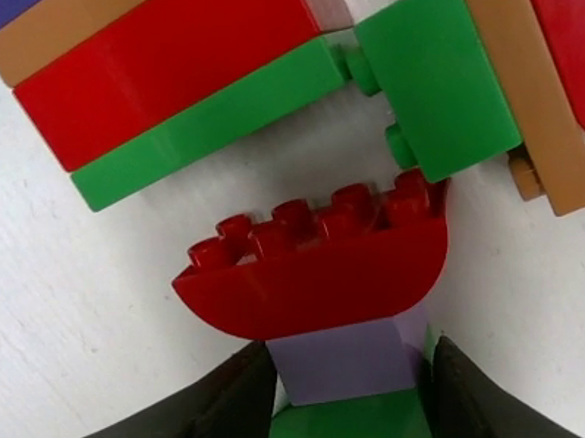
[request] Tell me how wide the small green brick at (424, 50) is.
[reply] 1.8 cm
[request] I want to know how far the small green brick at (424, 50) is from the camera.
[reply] 9.9 cm
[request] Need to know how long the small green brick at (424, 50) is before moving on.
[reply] 3.1 cm
